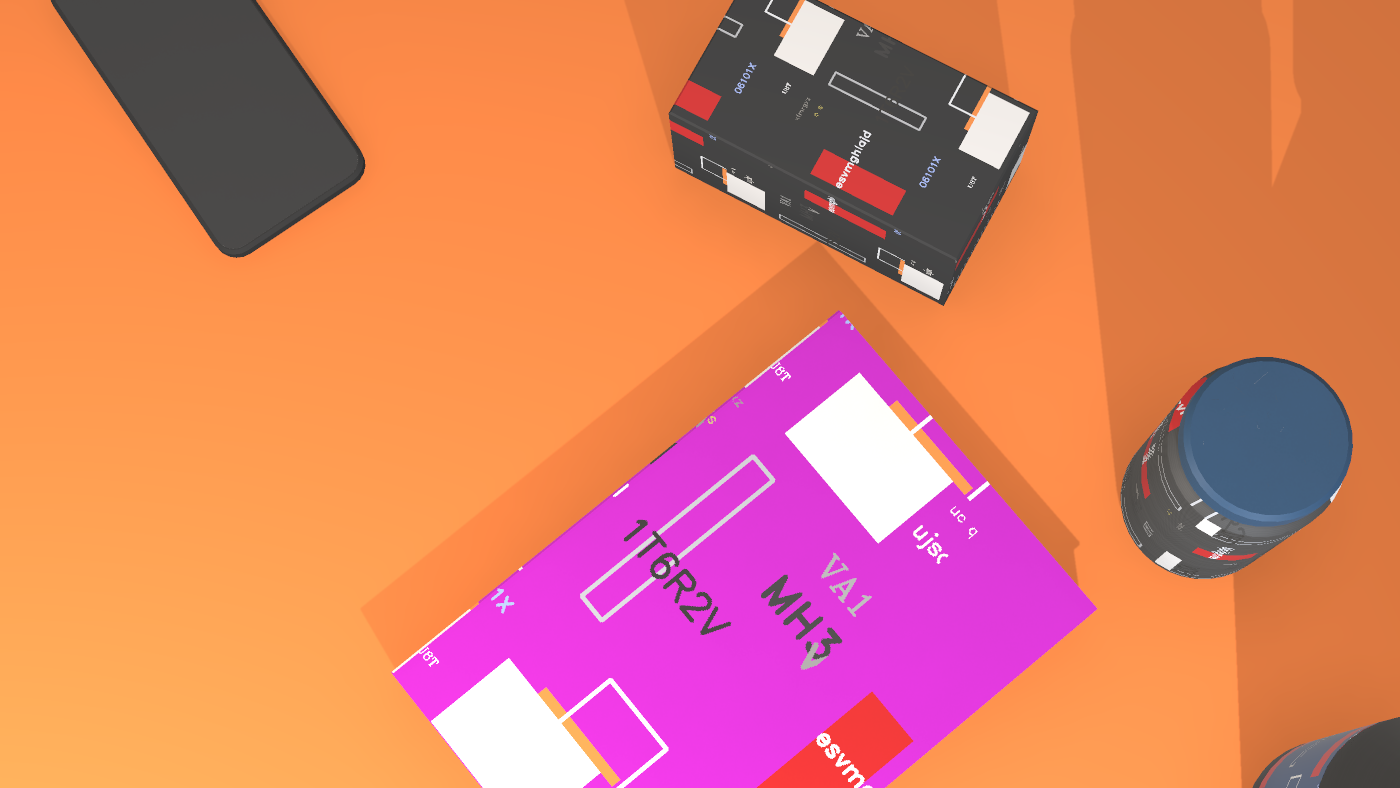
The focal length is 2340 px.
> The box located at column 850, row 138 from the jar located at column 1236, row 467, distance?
approx. 20.2 centimeters
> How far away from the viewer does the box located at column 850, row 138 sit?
approx. 89.8 centimeters
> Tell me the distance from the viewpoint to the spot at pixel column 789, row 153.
approx. 89.8 centimeters
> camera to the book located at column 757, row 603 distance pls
approx. 90.8 centimeters
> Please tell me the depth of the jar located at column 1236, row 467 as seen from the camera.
approx. 80.0 centimeters
